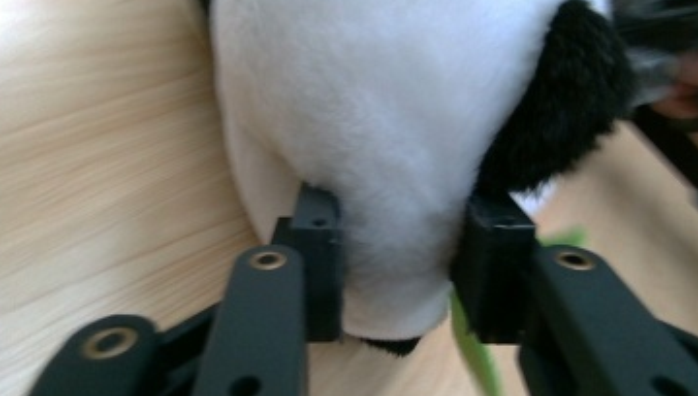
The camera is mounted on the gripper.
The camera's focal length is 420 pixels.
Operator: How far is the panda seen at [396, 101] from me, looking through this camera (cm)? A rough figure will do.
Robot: 8
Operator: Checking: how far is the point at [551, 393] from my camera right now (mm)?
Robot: 67
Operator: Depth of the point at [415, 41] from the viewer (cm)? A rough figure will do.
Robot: 8
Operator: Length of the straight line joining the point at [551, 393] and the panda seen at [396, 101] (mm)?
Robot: 58
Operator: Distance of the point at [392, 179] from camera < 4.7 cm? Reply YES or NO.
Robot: NO
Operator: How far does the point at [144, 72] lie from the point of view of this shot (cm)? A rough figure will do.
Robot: 18
